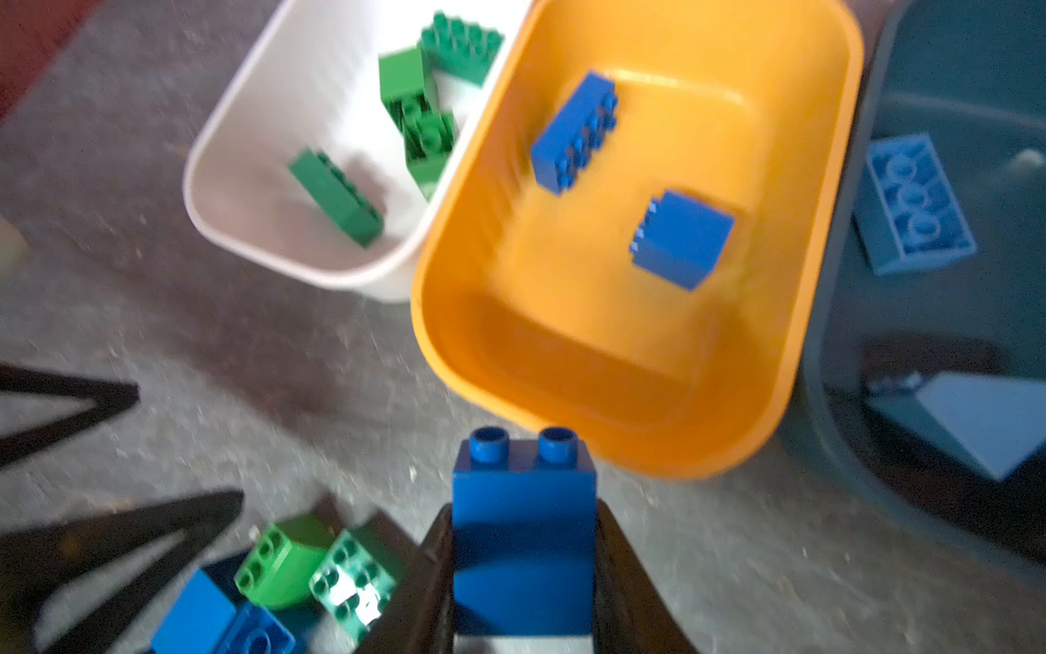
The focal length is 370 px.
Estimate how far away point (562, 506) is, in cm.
8.0
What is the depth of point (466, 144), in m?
0.19
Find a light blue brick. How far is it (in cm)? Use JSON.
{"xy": [913, 228], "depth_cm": 18.9}
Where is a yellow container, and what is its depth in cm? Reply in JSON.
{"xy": [557, 334], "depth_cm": 22.0}
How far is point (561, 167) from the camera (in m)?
0.22
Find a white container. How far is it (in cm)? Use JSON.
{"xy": [299, 98], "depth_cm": 25.8}
